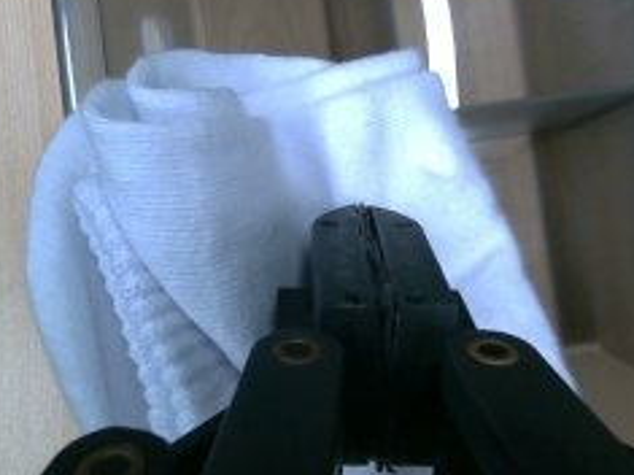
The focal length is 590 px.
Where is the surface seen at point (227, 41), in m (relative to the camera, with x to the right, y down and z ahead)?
(-0.029, -0.063, 0.185)

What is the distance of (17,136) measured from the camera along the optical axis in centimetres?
18.6

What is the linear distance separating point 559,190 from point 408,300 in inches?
4.89

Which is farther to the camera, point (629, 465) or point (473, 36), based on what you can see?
point (473, 36)

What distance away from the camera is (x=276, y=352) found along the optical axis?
73 mm

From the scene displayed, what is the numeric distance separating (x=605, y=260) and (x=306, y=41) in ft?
0.371

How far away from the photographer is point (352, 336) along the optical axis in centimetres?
8.1

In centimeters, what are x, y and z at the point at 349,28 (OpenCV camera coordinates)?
(1.0, -6.7, 18.5)

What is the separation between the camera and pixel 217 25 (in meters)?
0.185

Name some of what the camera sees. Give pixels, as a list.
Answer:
- white cloth [281, 246]

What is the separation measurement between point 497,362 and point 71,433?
0.160 metres

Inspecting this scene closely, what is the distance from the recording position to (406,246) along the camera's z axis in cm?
9.2

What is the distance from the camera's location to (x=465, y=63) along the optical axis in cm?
18.5

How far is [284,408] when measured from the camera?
0.207ft

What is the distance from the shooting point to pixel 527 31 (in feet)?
0.601

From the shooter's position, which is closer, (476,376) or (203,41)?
(476,376)

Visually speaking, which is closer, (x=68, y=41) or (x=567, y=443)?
(x=567, y=443)

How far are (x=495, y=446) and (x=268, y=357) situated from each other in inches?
1.09
